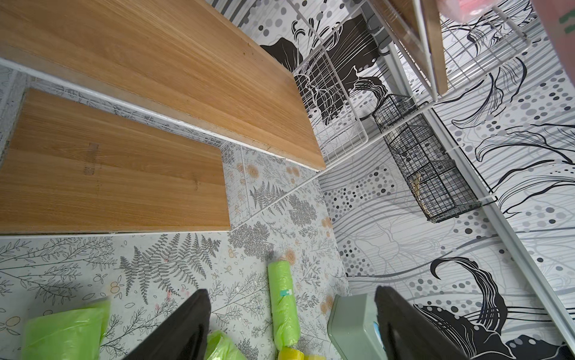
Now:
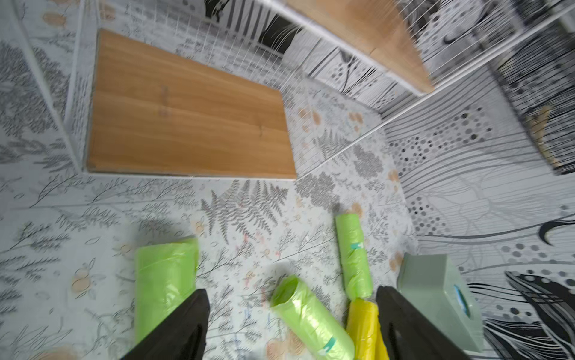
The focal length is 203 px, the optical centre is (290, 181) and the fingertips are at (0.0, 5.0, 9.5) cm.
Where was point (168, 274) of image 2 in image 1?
[64, 346]
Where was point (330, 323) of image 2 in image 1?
out of view
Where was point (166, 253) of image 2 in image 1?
[66, 321]
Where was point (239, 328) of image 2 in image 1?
out of view
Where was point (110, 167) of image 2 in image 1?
[11, 229]
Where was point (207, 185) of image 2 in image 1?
[130, 242]
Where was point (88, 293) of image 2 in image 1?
out of view
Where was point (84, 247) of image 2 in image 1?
out of view
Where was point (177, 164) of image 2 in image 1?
[96, 222]
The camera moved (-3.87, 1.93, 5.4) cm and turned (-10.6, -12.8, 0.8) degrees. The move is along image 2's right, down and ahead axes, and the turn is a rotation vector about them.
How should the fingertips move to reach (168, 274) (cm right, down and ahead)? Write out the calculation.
In image 1: (64, 346)
Lens distortion: small
With the camera's turn undone = (64, 346) rotated by (10.6, 12.8, -0.8) degrees = (164, 272)
Disparity in x = 164 − 168 = -4 px, too small to triangulate
Depth ≈ 20.0 cm
Right of the camera ≈ -12.2 cm
Down from the camera ≈ 8.6 cm
Offset = (right, down, depth) − fingertips = (-12.2, 8.6, 20.0) − (0.0, 5.0, 9.5) = (-12.2, 3.6, 10.5) cm
Between the fingers? no
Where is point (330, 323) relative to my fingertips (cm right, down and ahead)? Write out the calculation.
In image 1: out of view, so can't triangulate
Depth ≈ 29.3 cm
Right of the camera ≈ 5.7 cm
Down from the camera ≈ 19.2 cm
Offset = (right, down, depth) − fingertips = (5.7, 19.2, 29.3) − (0.0, 5.0, 9.5) = (5.7, 14.2, 19.8) cm
Between the fingers? no
